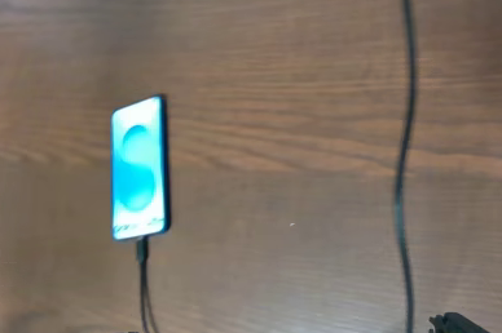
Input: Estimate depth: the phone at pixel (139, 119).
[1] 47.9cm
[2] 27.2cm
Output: 1
